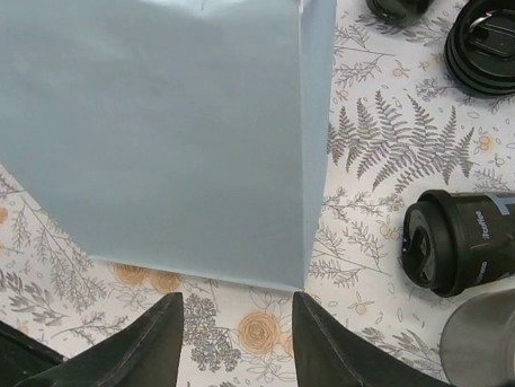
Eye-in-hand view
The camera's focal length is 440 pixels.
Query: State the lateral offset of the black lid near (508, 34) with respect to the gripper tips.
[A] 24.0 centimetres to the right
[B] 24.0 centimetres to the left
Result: [A] 24.0 centimetres to the right
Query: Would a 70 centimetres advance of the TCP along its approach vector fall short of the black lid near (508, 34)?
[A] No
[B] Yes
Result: [A] No
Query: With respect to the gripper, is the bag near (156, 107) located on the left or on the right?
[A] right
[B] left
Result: [B] left
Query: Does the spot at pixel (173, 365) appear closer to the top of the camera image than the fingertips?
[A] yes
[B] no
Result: [B] no
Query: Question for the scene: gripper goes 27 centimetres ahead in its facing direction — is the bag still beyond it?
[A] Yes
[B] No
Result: [B] No
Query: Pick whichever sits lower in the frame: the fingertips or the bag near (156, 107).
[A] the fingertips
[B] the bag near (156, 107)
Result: [A] the fingertips
